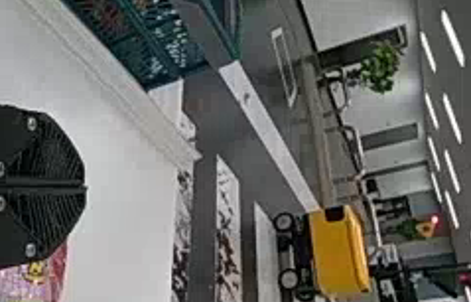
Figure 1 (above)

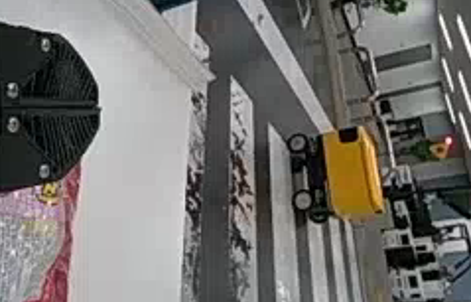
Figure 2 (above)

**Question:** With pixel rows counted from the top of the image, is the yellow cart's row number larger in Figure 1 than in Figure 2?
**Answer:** yes

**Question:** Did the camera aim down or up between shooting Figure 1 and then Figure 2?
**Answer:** down

